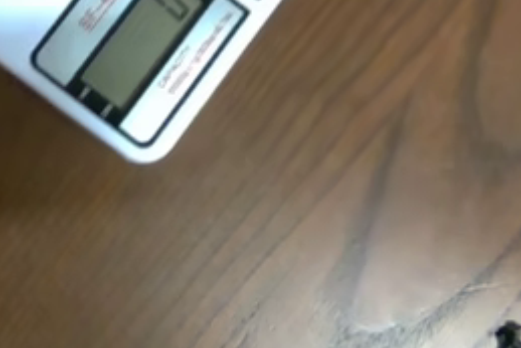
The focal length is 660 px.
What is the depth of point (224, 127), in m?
0.264
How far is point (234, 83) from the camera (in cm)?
26.5
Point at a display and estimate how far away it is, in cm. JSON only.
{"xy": [165, 9], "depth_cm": 24.8}
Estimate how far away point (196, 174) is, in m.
0.262
